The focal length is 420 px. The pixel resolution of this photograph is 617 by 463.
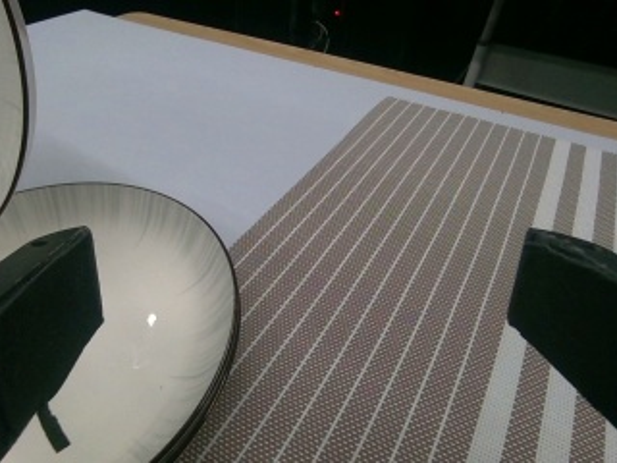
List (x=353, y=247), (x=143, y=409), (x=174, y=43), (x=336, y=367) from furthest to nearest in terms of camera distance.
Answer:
(x=174, y=43)
(x=353, y=247)
(x=336, y=367)
(x=143, y=409)

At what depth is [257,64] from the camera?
470 millimetres

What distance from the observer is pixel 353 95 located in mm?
421

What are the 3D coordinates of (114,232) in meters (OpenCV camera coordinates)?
(-0.109, 0.001, 0.227)

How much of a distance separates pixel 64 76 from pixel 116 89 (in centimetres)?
7.1

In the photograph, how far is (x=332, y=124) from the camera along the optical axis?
14.70 inches

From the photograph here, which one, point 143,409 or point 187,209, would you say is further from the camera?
point 187,209

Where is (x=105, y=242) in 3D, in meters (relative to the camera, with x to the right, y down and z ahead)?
(-0.115, 0.006, 0.226)

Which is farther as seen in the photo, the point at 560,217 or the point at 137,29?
the point at 137,29

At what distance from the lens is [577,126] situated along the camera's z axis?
0.438 meters

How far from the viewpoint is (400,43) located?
5.505 feet

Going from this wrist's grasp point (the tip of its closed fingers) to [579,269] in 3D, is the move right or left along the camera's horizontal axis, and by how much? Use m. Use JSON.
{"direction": "right", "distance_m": 0.046}

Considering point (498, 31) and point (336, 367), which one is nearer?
point (336, 367)

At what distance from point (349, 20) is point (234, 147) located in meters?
1.685

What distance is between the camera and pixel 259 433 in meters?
0.172

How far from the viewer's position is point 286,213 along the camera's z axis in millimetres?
278

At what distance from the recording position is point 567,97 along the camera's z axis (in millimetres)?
1500

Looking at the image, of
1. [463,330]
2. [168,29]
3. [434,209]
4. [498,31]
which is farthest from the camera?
[498,31]

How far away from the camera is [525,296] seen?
3.26 inches

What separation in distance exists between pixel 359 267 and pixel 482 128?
215mm

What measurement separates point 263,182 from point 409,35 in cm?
157.6

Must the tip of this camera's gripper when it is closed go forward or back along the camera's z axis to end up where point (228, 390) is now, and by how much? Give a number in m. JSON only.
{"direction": "forward", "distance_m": 0.072}

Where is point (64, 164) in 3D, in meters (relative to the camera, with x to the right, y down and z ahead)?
(-0.185, -0.051, 0.301)

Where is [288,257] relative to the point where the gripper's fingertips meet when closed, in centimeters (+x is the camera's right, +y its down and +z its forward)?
(-1.1, 0.9, 13.5)

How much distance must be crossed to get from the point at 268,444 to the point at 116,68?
0.428 meters

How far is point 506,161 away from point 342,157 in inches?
5.02

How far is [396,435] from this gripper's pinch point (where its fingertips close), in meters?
0.107
